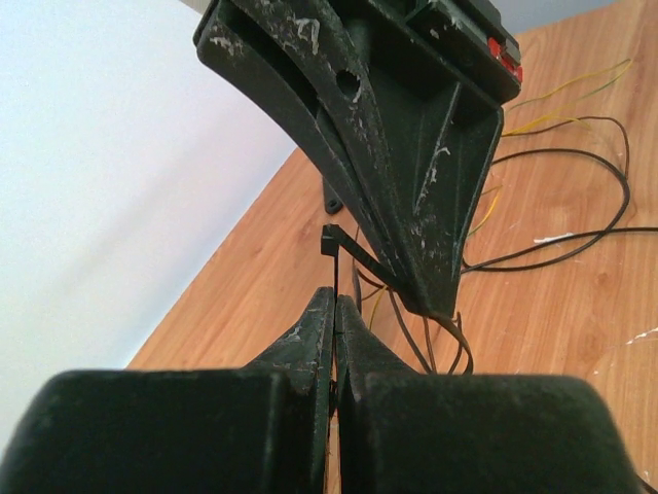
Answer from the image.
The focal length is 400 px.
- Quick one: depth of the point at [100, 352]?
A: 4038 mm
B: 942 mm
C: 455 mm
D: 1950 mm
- C
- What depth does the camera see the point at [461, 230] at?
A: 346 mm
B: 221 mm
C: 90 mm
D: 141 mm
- D
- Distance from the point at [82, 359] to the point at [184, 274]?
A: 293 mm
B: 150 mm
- B
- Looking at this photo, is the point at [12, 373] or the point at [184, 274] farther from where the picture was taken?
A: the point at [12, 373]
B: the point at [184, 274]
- B
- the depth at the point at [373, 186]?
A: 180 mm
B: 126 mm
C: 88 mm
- B
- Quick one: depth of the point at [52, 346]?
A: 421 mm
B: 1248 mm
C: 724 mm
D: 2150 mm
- A
